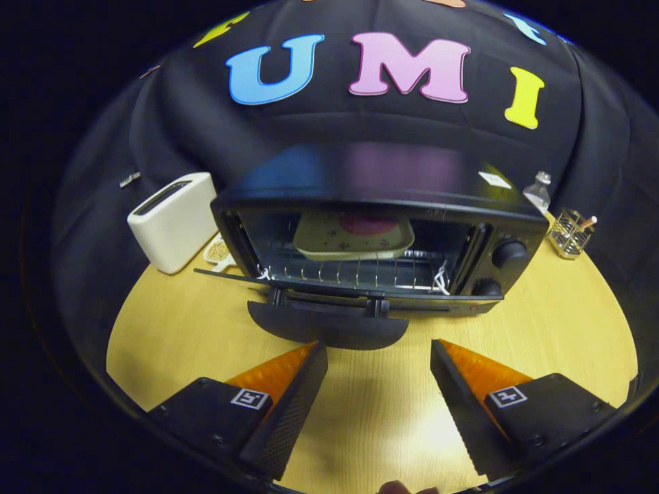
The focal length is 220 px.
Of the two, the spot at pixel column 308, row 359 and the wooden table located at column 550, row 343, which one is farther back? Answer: The wooden table located at column 550, row 343.
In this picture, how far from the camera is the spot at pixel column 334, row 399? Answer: Roughly 7.3 inches.
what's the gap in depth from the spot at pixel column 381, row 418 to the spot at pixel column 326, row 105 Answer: Roughly 16.5 inches.
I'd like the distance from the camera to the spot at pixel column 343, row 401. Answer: Roughly 7.2 inches.
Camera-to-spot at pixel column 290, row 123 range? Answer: Roughly 25.0 inches.
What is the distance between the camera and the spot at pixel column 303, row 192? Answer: Roughly 7.2 inches.
